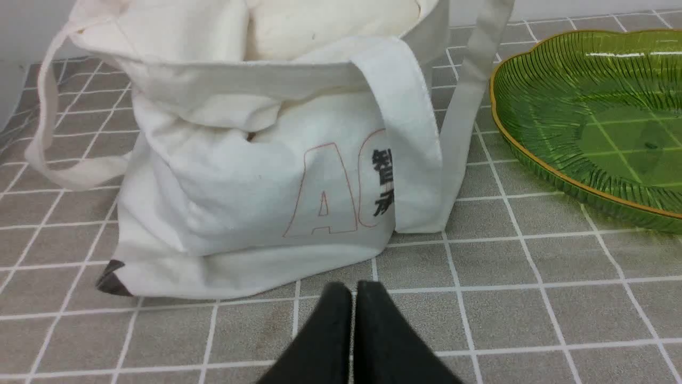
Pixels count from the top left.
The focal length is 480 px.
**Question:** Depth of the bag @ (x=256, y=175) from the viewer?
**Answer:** 21.1 cm

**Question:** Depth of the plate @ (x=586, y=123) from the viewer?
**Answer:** 38.5 cm

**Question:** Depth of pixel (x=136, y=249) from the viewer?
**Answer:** 27.8 cm

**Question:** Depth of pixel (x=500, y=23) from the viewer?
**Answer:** 33.3 cm

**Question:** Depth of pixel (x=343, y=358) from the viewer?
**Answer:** 8.3 cm

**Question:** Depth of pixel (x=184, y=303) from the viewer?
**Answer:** 28.7 cm

